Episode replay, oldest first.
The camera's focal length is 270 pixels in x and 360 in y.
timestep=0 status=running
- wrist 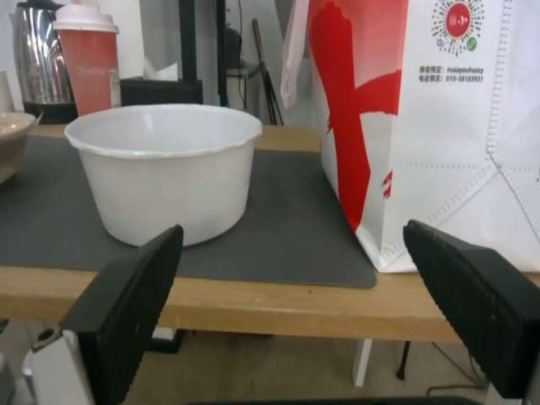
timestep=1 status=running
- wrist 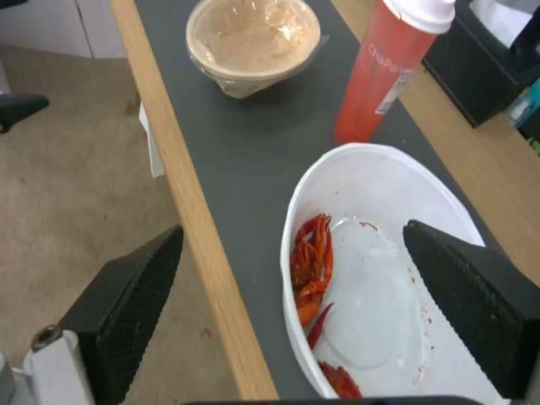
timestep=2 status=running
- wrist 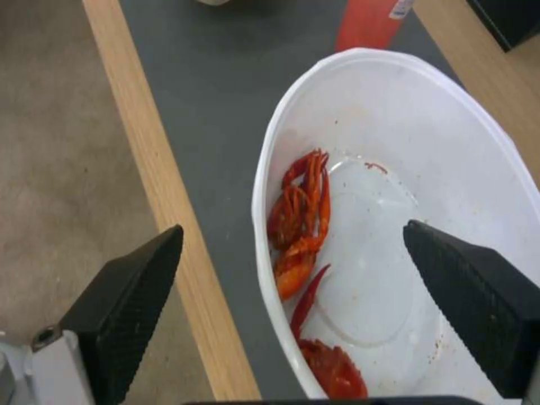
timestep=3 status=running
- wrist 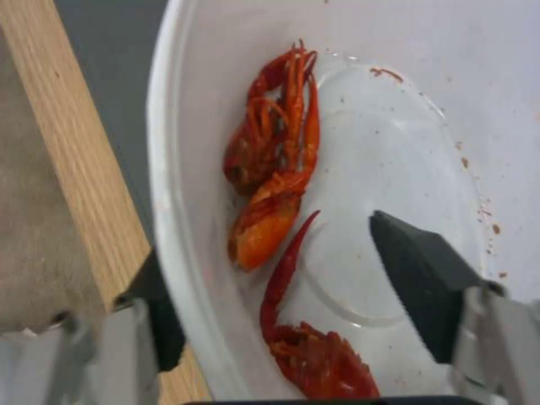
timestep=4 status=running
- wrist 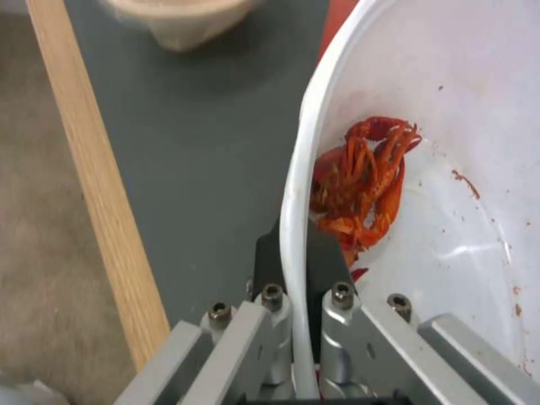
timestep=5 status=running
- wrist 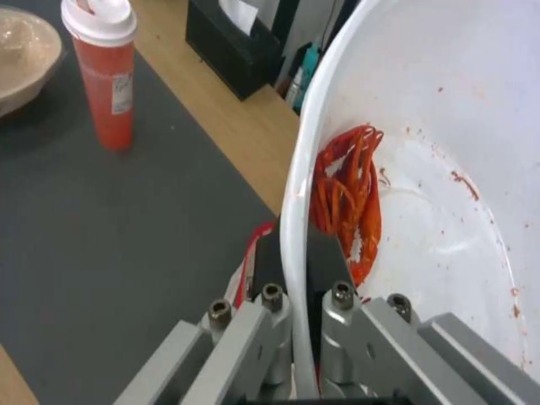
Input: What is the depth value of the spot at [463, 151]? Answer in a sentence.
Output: The distance from the camera to the spot at [463, 151] comes out to 19.3 cm.
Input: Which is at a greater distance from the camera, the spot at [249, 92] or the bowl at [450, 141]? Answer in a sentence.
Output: For the spot at [249, 92] versus the bowl at [450, 141], the deeper object is the spot at [249, 92].
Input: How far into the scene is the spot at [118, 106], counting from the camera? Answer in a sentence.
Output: From the viewpoint of this photo, the spot at [118, 106] is 43.8 cm away.
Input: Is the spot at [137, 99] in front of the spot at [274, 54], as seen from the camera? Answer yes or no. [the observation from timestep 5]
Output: yes
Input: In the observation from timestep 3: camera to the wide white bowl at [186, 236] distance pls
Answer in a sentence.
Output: The wide white bowl at [186, 236] sits 7.5 cm from the camera.
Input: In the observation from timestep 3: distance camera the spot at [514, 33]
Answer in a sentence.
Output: The z-distance from the camera to the spot at [514, 33] is 16.7 cm.
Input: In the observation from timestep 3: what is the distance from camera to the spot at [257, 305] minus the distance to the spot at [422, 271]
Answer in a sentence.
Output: Subtracting the depth of the spot at [422, 271] from that of the spot at [257, 305] gives 5.6 cm.
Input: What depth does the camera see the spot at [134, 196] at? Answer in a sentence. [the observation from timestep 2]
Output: The camera is separated from the spot at [134, 196] by 100.4 cm.
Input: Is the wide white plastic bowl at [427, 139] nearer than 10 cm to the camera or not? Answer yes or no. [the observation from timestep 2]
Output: no
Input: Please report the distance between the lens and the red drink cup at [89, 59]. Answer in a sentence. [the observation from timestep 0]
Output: The photo places the red drink cup at [89, 59] at a depth of 42.2 cm.
